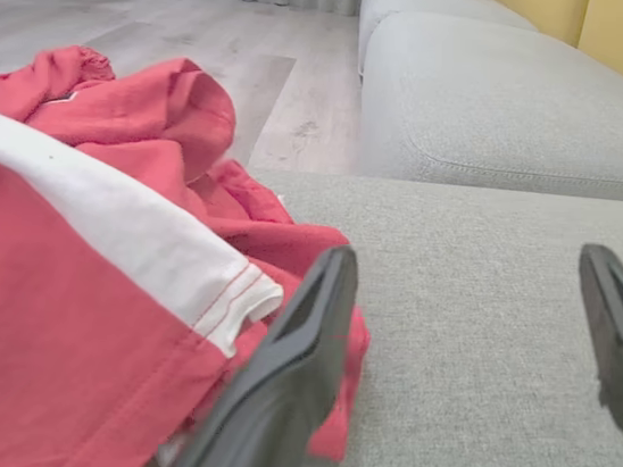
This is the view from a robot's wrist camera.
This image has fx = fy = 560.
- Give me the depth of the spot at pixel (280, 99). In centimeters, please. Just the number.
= 184.9
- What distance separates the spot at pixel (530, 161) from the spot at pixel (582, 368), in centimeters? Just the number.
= 40.8
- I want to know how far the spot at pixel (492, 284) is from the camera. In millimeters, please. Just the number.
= 299
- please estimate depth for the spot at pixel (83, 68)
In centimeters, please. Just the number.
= 29.2
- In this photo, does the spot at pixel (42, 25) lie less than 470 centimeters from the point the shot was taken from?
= yes
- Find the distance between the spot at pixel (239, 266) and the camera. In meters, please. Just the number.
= 0.189
